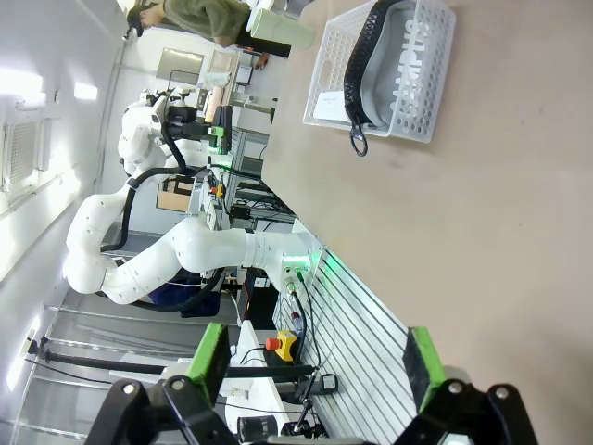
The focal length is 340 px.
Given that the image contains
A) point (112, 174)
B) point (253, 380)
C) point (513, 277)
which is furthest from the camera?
point (112, 174)

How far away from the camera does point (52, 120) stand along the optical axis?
2.42 m

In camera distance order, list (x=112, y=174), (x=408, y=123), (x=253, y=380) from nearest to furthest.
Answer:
(x=408, y=123) → (x=253, y=380) → (x=112, y=174)

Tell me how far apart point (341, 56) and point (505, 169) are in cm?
42.2

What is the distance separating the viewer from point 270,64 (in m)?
3.90

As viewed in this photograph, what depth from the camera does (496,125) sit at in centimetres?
30.2

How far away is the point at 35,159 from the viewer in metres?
2.20

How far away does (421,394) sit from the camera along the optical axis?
0.331ft

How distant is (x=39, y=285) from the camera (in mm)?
2618

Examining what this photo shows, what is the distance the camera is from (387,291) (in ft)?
1.48

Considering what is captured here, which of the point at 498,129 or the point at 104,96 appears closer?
the point at 498,129

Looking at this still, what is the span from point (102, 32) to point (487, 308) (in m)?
4.49

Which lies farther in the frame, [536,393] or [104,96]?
[104,96]

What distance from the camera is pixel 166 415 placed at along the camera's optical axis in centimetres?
8.5

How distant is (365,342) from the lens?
69.5 cm

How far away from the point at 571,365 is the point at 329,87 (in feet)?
1.93

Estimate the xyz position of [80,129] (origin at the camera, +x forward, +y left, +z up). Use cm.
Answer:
(315.8, 248.7, 114.4)

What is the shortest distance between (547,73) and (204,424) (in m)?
0.38

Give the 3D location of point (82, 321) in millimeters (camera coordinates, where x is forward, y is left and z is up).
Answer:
(3044, 2355, -1007)

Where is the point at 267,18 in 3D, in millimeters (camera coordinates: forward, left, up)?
(747, 77, 547)

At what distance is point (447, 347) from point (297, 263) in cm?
67.8

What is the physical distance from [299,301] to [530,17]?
3.016ft

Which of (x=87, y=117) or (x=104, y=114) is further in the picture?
(x=104, y=114)
